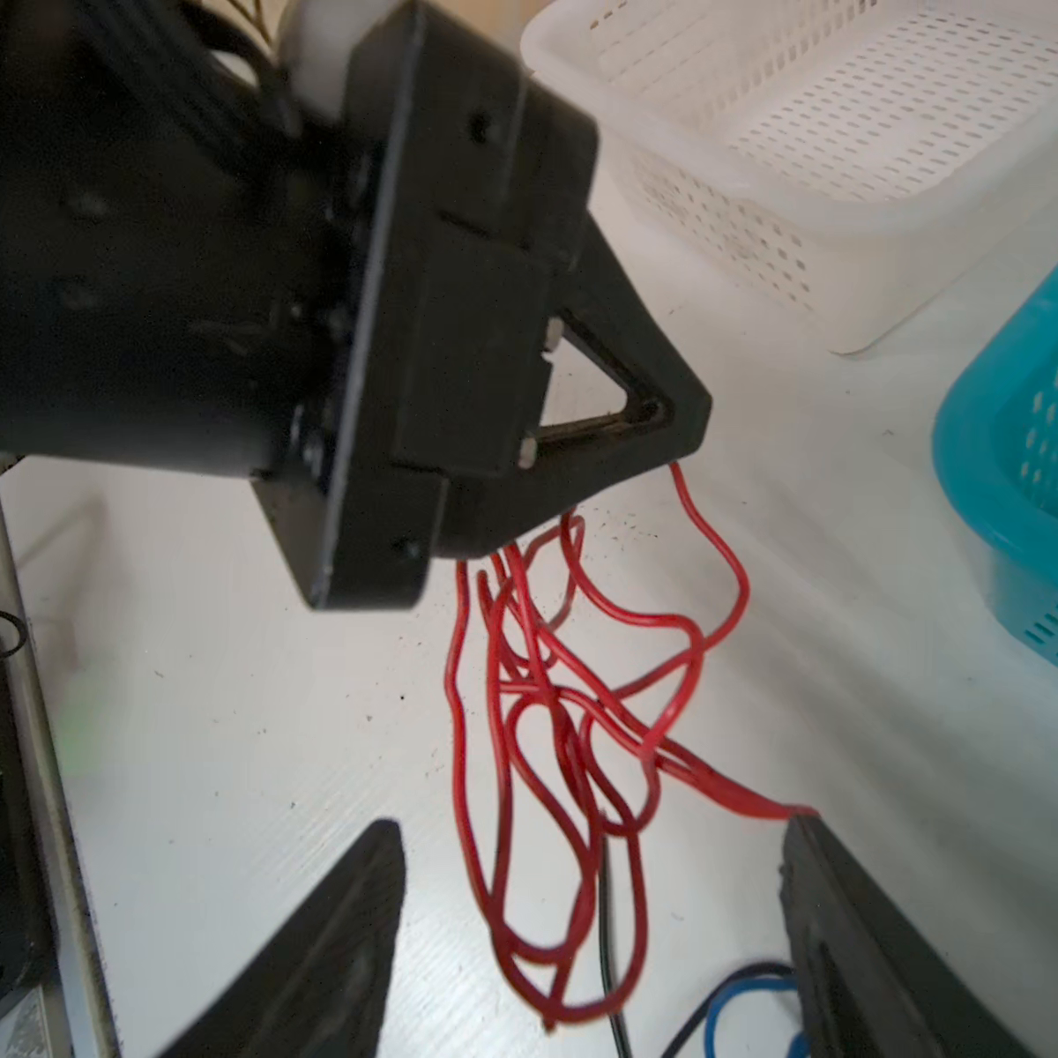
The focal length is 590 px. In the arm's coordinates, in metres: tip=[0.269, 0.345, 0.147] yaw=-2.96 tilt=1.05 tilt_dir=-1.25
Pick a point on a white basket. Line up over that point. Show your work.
White basket: pixel (845, 141)
Where the gripper would land: (678, 896)
Offset right in the image ≈ 0.134 m
Offset up in the image ≈ 0.380 m
Image right, in the arm's axes = (cos(yaw), sin(yaw)) = (cos(-2.96), sin(-2.96)) = (-0.984, -0.181)
Image up, in the arm's axes = (-sin(yaw), cos(yaw)) = (0.181, -0.984)
Move = offset right * image right + offset up * image up = 0.134 * (-0.984, -0.181) + 0.380 * (0.181, -0.984) = (-0.063, -0.398) m
New position = tip + move = (0.269, 0.345) + (-0.063, -0.398) = (0.206, -0.053) m
Distance to move = sqrt((-0.063)^2 + (-0.398)^2) = 0.403 m
Lined up already (within 0.02 m)? 0.403 >= 0.02, so no
